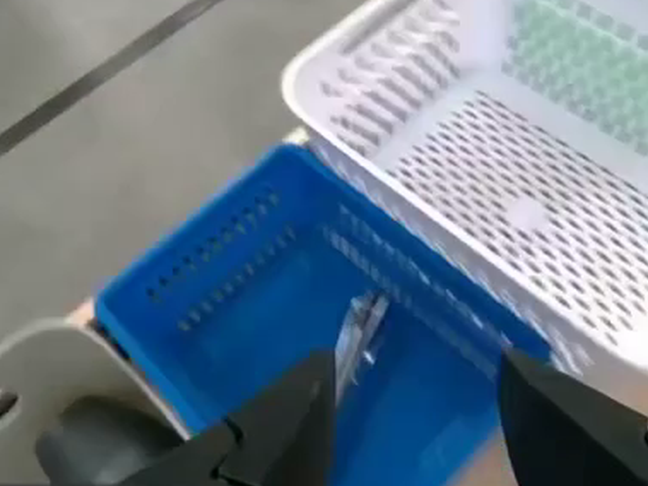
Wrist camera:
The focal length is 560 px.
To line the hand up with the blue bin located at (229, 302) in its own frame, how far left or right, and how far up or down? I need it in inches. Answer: 3.1 in to the left; 1.8 in down
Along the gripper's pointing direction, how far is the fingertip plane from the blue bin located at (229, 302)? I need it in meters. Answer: approximately 0.160 m
